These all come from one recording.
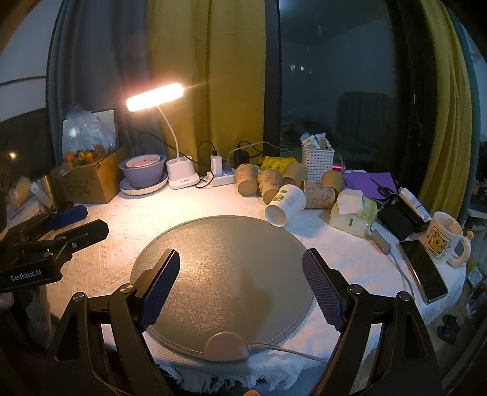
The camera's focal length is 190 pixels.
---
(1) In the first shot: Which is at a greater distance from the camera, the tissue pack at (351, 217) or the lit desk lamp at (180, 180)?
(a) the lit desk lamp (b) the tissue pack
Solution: (a)
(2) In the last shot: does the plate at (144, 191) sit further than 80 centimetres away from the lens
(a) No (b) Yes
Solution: (a)
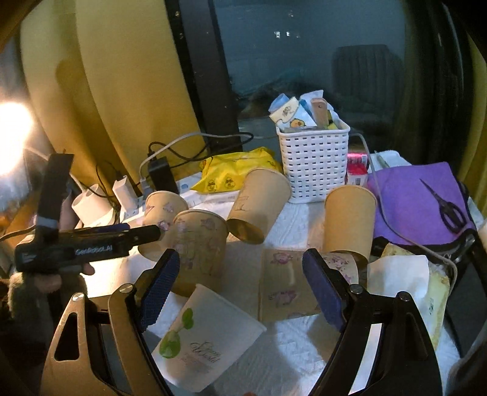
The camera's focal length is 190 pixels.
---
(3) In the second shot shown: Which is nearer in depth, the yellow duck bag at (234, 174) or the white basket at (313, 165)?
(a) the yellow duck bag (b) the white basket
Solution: (b)
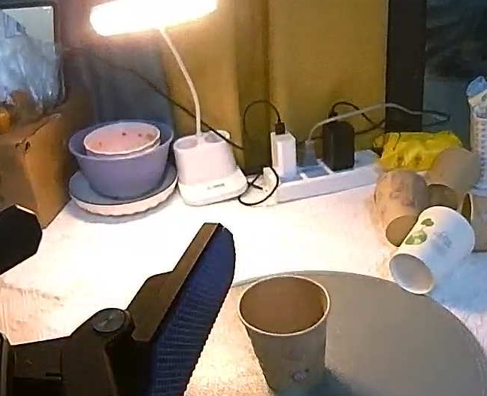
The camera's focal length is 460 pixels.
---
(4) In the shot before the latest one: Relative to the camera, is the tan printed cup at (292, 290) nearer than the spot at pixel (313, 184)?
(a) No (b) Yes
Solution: (b)
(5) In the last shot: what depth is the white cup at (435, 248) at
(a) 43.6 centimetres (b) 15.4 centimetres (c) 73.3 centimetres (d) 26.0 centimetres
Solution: (a)
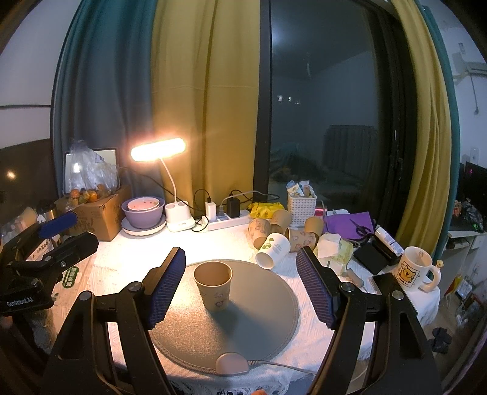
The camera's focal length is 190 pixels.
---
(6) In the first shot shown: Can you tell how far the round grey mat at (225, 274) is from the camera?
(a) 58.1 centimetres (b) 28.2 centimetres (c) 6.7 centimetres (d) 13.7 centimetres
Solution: (b)
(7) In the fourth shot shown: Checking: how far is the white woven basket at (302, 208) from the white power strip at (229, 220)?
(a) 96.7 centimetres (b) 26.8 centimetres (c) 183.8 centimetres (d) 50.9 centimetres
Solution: (b)
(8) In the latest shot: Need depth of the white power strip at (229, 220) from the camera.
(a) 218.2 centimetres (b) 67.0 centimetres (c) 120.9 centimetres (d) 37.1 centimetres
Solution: (b)
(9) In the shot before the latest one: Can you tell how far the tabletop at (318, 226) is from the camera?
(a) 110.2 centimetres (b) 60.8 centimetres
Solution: (b)
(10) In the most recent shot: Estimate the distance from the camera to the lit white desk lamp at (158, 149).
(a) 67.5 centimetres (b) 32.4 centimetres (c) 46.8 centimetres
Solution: (c)
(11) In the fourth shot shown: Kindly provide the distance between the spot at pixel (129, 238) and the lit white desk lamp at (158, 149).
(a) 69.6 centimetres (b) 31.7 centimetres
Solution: (b)
